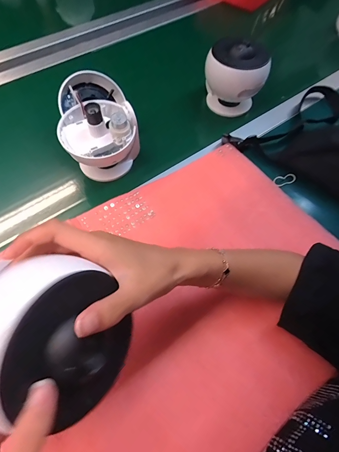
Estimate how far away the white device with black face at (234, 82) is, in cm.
54.9
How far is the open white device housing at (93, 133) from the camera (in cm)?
48.6
